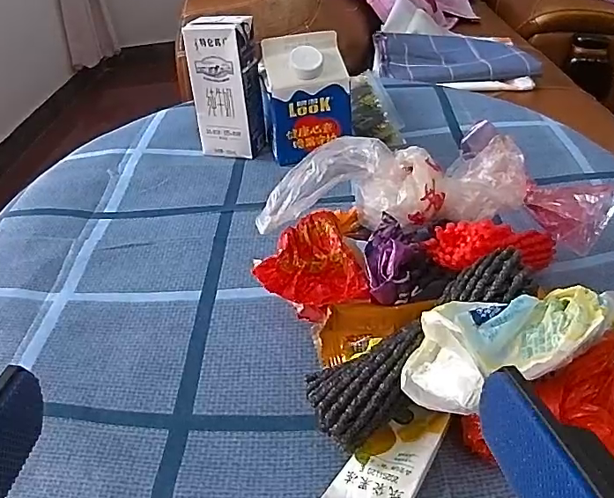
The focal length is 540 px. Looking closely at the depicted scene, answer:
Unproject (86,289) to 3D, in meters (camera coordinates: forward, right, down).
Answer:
(0.365, -0.156, 0.030)

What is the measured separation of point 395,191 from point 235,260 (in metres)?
0.13

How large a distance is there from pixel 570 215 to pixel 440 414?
0.17m

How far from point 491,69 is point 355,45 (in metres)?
0.34

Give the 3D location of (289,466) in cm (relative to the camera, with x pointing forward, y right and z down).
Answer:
(25.0, -0.7, 10.6)

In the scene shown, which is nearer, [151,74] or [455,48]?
[455,48]

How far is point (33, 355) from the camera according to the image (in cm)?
30.8

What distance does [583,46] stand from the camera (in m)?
1.63

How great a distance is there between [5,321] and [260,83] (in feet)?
0.99

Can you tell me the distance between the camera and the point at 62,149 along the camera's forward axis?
6.393 ft

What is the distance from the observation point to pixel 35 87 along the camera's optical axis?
2.07 metres

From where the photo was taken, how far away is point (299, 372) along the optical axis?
0.30 metres

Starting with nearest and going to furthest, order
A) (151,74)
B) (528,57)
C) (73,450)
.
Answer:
(73,450)
(528,57)
(151,74)

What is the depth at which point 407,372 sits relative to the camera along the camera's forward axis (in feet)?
0.71

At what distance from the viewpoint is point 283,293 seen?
0.986 feet

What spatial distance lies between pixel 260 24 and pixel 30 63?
1386 mm

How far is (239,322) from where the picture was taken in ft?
1.11

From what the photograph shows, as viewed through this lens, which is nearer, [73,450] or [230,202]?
[73,450]

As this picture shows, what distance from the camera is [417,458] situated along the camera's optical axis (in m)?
0.22

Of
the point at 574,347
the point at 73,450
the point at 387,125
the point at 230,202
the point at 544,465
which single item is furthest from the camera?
the point at 387,125

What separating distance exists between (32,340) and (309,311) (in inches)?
7.13

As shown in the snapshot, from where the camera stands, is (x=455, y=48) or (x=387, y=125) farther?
(x=455, y=48)

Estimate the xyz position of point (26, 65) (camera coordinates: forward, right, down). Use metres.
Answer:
(1.988, -1.176, -0.772)
